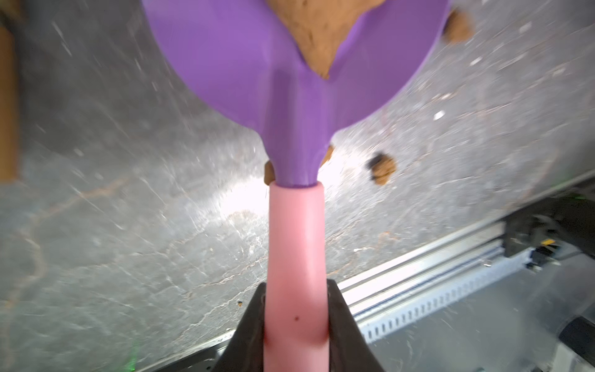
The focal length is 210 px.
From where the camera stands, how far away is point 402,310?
29.6 cm

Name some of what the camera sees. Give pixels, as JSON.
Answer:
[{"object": "hand trowel", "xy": [240, 64]}]

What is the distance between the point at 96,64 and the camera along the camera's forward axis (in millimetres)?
132

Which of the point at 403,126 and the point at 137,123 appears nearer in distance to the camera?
the point at 137,123

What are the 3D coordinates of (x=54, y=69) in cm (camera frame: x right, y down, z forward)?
(-15.0, -6.3, 12.8)

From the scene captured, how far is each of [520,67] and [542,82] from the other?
0.139 feet

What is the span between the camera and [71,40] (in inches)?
4.95

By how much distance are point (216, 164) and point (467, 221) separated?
31.2 cm

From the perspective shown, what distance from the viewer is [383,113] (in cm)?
19.1

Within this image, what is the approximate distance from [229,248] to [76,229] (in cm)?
11.6

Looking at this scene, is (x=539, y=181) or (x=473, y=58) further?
(x=539, y=181)

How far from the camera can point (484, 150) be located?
23.8 cm

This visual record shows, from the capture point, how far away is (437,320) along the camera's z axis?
32.7 cm

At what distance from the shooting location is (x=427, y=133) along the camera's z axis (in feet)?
0.69

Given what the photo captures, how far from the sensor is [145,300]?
0.637 ft

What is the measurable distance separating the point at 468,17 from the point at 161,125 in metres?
0.27

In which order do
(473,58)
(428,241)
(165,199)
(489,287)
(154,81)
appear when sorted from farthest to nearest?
(489,287)
(428,241)
(473,58)
(165,199)
(154,81)

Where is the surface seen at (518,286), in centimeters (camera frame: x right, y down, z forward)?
(38.2, 17.5, 35.8)
